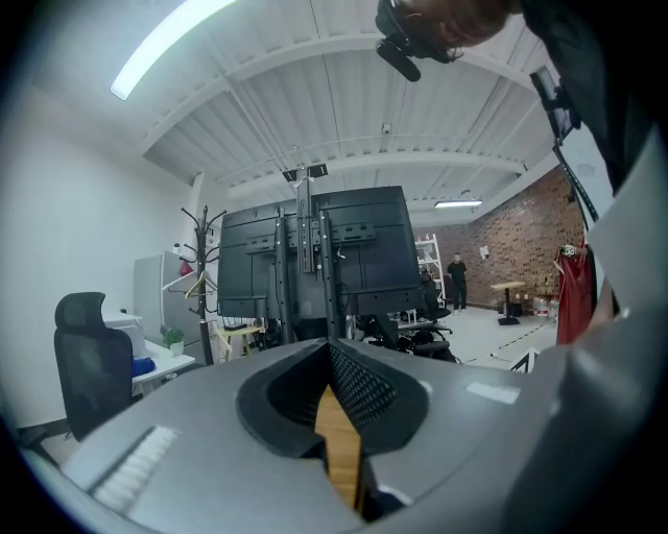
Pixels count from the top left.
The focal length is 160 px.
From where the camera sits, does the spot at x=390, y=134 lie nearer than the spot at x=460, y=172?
yep

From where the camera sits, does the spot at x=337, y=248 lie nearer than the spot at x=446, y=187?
yep

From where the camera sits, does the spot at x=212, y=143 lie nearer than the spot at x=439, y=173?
yep

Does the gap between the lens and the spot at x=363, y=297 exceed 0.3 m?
yep

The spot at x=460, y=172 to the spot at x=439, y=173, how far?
around 0.44 m

